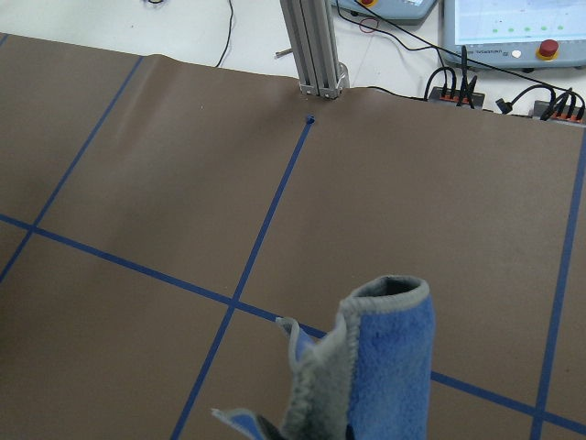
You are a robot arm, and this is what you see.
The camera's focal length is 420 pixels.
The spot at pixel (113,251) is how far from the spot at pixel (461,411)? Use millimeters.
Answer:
545 millimeters
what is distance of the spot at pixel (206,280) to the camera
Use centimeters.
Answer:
62 centimeters
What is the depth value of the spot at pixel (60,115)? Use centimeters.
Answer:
83 centimeters
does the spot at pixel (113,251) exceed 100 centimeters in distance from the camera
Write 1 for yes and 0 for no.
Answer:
0
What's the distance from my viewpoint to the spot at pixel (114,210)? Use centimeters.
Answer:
71 centimeters
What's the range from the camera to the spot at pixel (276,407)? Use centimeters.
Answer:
53 centimeters
